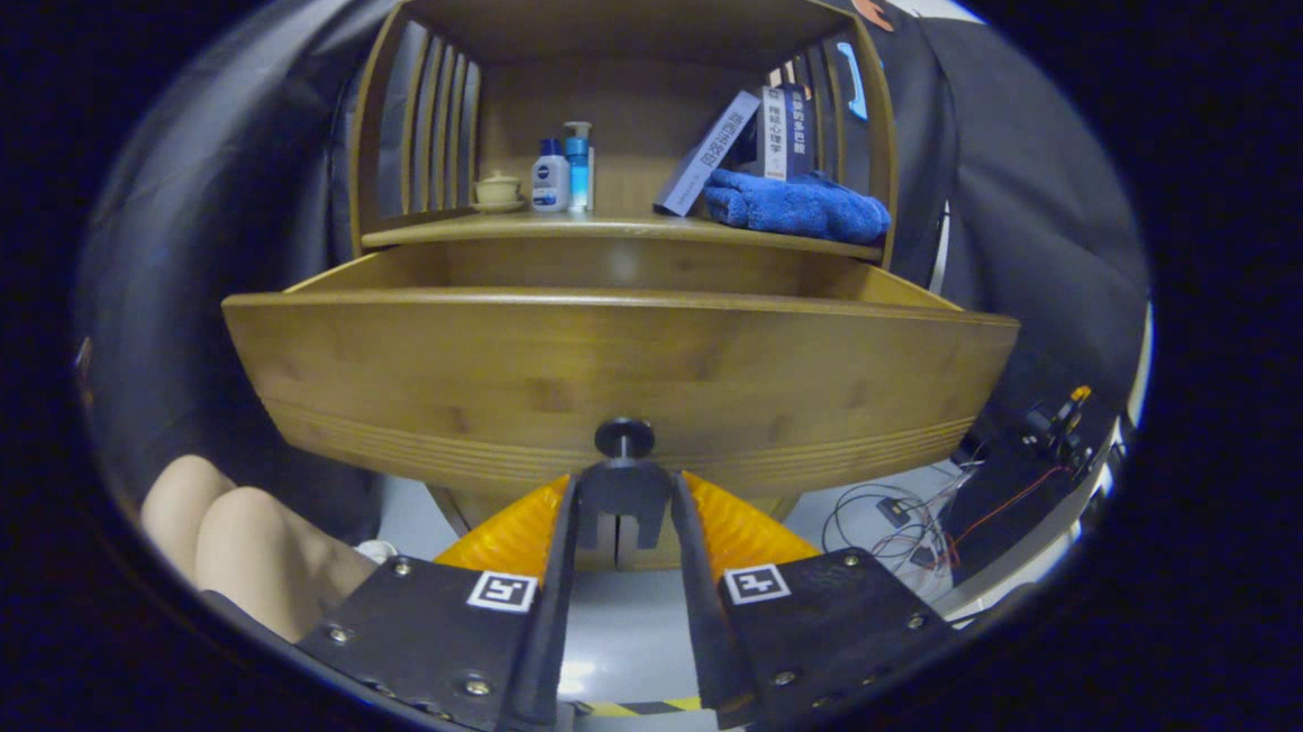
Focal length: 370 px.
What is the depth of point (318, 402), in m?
0.181
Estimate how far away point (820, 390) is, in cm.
16.5
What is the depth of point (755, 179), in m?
0.317
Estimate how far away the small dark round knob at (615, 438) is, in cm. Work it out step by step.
Actual size ≈ 2.8 cm
Edge pixels: (594, 438), (654, 438)
Apparent size = 654 - 594 = 60 px
Depth = focal length × actual size / apparent size = 370 × 2.8 / 60 = 17.3 cm
